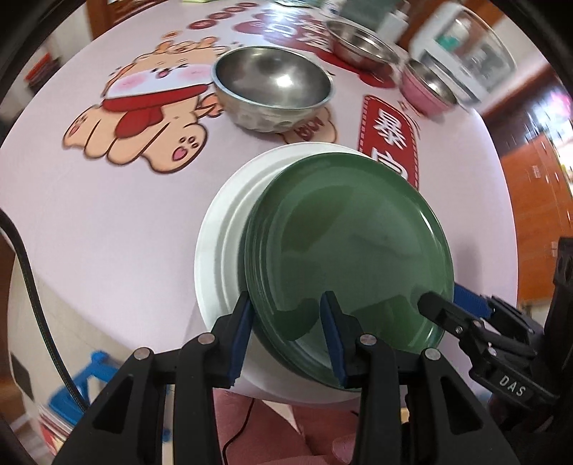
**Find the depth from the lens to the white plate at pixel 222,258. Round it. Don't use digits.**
fifteen centimetres

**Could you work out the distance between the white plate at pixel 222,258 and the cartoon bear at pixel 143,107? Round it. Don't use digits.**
twenty centimetres

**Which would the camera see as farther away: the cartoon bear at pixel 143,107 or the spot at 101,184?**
the cartoon bear at pixel 143,107

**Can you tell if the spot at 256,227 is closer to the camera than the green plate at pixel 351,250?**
yes

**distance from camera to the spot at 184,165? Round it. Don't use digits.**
seventeen centimetres

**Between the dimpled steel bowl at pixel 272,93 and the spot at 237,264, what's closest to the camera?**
the spot at 237,264

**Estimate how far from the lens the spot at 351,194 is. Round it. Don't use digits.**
sixteen centimetres

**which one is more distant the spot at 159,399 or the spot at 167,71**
the spot at 167,71

